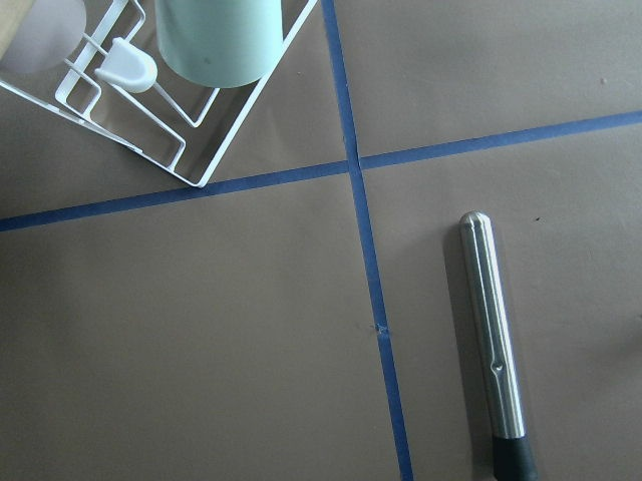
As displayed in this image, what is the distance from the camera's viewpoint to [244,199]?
370 millimetres

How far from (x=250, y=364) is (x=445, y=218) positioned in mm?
194

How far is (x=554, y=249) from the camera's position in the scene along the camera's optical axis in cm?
37.1

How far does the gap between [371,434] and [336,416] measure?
1.25 inches

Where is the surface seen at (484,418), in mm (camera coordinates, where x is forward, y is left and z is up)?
(373, -130, -140)

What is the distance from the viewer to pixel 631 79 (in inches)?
14.52

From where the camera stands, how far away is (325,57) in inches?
14.50

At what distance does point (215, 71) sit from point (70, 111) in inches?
6.73

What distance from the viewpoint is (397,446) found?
373 millimetres

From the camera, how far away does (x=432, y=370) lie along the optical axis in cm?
37.2

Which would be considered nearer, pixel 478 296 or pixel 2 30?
pixel 2 30

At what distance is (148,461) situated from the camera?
0.37m

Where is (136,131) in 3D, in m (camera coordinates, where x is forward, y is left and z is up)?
(0.368, 0.145, 0.088)

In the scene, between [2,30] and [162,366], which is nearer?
[2,30]

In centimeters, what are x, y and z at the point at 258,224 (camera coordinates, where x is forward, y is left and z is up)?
(37.1, 5.0, 1.5)

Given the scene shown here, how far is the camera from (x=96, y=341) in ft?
1.22

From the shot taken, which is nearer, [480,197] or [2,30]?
[2,30]

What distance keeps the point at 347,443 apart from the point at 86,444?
0.686ft

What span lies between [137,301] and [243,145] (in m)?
0.15

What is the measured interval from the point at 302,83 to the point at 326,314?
7.24 inches

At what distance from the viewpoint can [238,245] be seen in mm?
371
